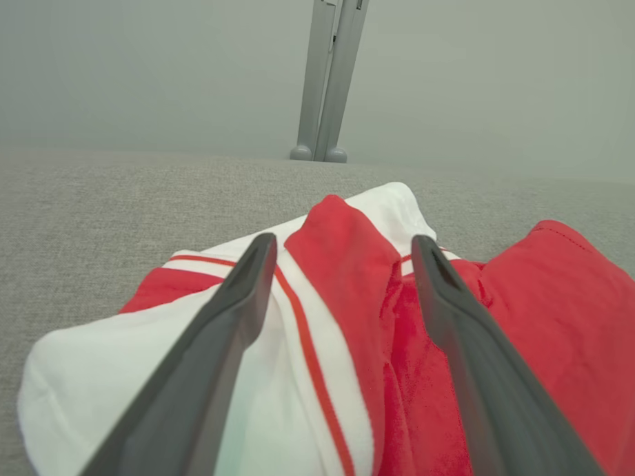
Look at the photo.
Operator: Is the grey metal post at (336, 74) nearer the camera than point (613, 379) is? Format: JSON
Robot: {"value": false}
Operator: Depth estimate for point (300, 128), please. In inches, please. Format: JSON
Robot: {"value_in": 23.1}
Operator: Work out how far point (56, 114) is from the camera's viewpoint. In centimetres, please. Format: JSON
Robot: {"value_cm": 51.3}
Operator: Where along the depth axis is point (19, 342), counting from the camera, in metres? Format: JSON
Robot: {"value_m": 0.142}
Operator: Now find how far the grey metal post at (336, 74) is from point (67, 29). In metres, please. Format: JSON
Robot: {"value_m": 0.379}
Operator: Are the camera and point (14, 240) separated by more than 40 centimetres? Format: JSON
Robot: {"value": false}
